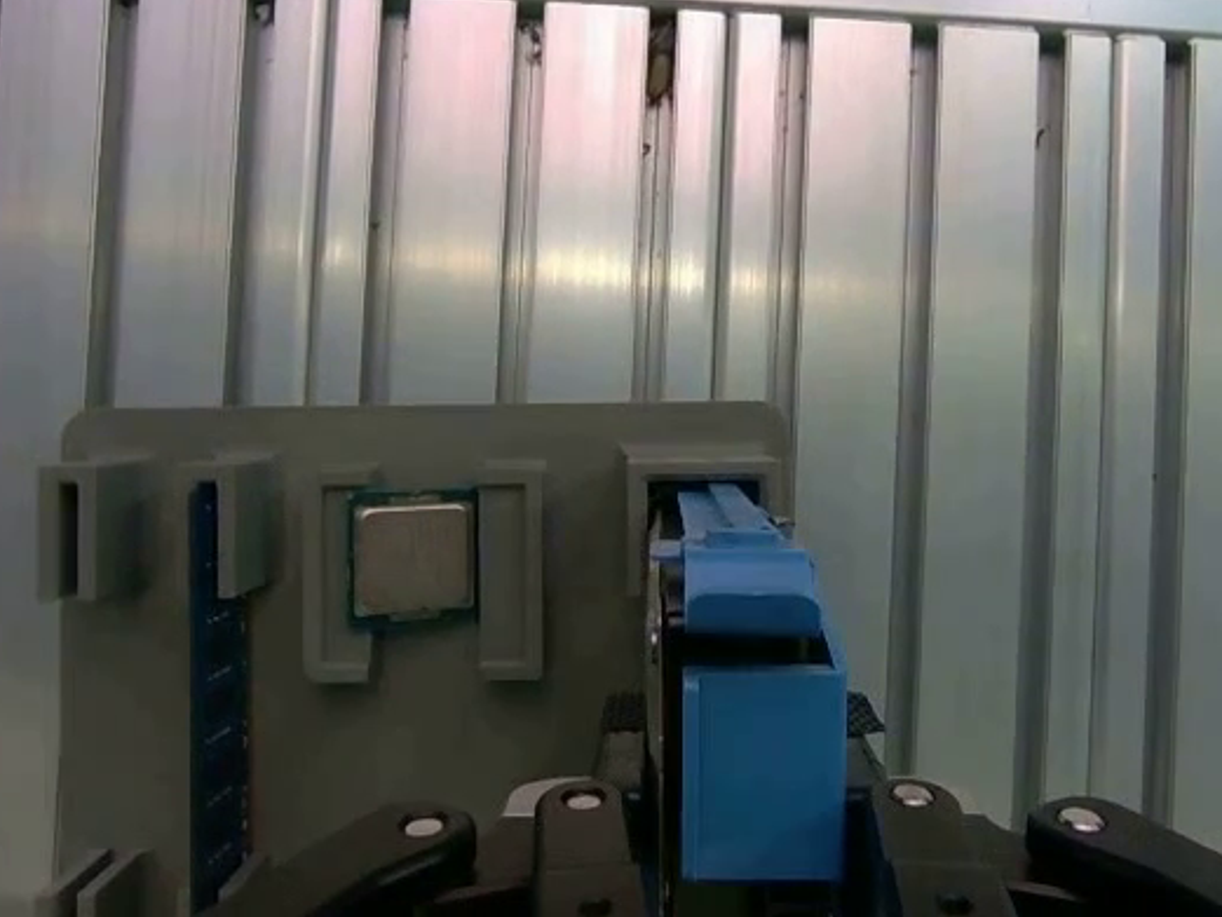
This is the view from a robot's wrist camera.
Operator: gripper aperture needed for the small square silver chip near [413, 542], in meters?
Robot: The small square silver chip near [413, 542]: about 0.031 meters.
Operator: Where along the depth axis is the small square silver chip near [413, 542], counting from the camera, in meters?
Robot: 0.255 meters or so.
